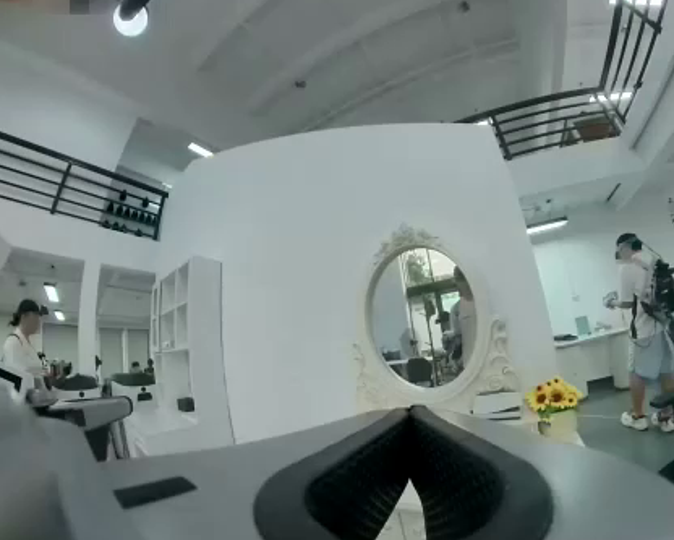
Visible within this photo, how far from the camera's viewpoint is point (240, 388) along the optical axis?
1572 mm

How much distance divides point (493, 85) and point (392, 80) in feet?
6.377

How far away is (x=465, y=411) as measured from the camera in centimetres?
70.9

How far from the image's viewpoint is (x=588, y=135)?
1748 millimetres

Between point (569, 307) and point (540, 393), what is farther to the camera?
point (569, 307)

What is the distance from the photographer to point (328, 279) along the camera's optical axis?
1.236 meters

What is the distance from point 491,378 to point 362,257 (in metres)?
0.750

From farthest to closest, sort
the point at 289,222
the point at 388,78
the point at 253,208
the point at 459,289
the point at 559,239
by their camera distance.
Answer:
the point at 388,78, the point at 559,239, the point at 253,208, the point at 289,222, the point at 459,289

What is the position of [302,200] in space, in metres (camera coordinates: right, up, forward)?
(-0.217, 0.417, 1.508)

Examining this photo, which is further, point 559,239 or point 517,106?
point 559,239

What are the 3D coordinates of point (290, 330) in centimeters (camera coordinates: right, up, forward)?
(-25.8, -32.1, 135.1)

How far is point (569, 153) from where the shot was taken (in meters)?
1.734

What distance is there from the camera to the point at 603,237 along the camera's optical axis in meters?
2.322

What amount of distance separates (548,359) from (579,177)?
239.4cm

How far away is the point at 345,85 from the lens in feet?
13.424

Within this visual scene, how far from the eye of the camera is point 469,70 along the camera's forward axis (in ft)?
11.114

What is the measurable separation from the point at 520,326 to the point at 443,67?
4.884 meters

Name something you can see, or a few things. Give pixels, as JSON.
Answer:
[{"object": "mirror", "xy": [425, 317]}]
